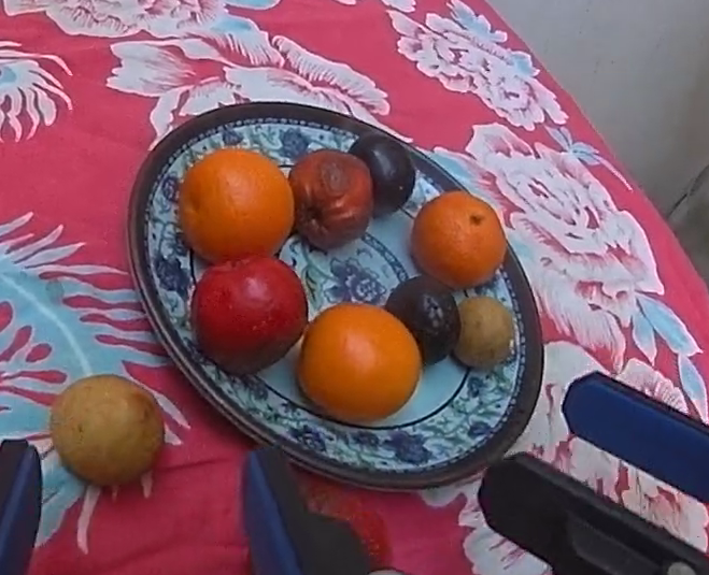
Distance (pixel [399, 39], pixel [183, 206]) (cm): 24.0
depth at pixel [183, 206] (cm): 18.2
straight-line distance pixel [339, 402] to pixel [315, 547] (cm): 8.3
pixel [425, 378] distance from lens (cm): 21.1
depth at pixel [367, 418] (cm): 17.8
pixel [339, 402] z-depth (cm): 17.3
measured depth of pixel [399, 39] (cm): 37.2
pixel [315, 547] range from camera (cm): 9.0
